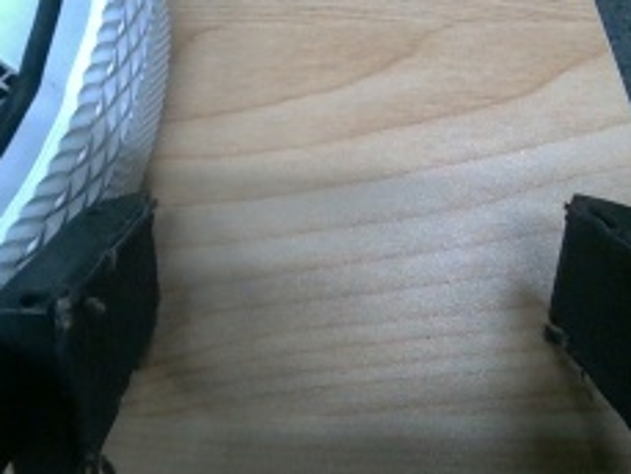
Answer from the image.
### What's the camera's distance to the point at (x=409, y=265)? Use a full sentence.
The range from the camera to the point at (x=409, y=265) is 113 mm.

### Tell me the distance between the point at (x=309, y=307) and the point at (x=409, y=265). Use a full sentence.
Measured in 3D, the distance from the point at (x=309, y=307) to the point at (x=409, y=265) is 20 mm.

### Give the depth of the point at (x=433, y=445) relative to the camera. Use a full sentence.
The point at (x=433, y=445) sits 100 mm from the camera.

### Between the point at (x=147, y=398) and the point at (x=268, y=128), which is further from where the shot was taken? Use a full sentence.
Seen from the camera, of the point at (x=268, y=128) and the point at (x=147, y=398) the further one is the point at (x=268, y=128).

